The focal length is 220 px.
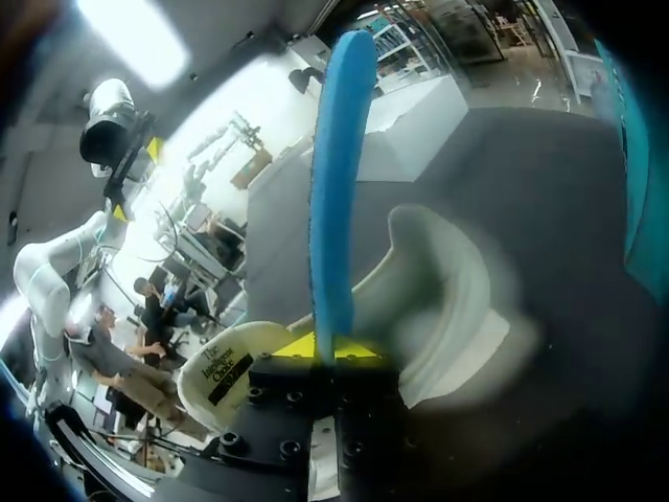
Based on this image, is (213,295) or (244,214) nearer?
(213,295)

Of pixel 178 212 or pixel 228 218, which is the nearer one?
pixel 178 212

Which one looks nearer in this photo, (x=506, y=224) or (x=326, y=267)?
(x=326, y=267)

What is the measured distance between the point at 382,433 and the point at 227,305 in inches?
78.31

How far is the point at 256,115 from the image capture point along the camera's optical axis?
3.609 metres

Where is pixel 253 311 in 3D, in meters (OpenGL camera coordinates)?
(-0.151, -0.117, -0.423)

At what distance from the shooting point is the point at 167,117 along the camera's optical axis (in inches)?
110.33

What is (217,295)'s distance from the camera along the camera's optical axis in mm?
1804

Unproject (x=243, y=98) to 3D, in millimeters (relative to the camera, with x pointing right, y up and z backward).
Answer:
(-1680, 3070, -3359)

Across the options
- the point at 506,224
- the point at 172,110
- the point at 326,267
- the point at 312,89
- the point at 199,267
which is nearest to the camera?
the point at 326,267

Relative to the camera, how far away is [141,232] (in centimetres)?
316.6

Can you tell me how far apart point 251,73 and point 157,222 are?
12.643 ft

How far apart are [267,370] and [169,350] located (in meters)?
2.475

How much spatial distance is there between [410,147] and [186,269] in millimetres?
2257

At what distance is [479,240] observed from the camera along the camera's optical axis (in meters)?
0.190

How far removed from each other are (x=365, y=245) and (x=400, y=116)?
0.214 meters

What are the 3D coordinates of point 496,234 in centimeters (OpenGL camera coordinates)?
(17.2, 1.9, -17.7)

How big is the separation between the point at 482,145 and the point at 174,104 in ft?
16.009

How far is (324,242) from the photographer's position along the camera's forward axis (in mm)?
81

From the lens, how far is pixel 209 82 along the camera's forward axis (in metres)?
2.901

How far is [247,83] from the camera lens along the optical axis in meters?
3.247

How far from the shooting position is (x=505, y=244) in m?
0.164

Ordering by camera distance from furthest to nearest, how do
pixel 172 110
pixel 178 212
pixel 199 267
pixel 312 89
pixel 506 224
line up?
pixel 312 89
pixel 172 110
pixel 199 267
pixel 178 212
pixel 506 224
